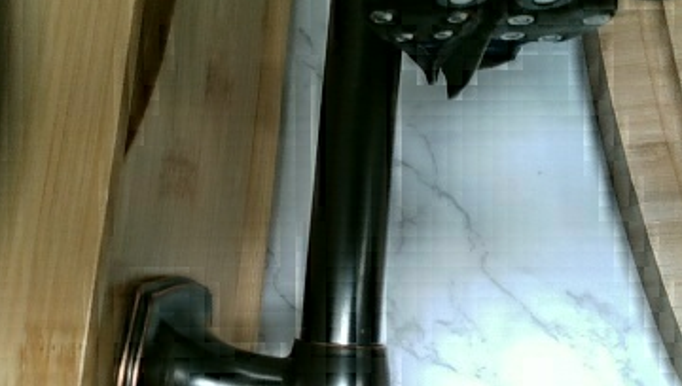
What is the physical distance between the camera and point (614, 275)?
9.38 inches

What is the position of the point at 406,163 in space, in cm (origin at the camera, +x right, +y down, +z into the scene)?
(2.9, -1.3, 25.9)

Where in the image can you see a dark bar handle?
(353, 199)

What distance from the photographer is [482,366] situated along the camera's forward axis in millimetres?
240

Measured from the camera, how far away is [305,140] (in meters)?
0.26

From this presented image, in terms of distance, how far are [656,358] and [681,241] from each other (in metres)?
0.05

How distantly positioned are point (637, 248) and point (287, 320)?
0.470ft

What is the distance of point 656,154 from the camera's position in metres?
0.23

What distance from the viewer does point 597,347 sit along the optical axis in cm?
23.5

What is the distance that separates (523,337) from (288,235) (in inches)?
4.14

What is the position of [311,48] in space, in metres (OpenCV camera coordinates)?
(-0.013, -0.066, 0.265)

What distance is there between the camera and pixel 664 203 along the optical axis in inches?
8.83

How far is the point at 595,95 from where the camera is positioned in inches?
9.70

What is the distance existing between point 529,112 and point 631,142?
0.04m

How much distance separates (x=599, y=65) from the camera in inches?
9.37
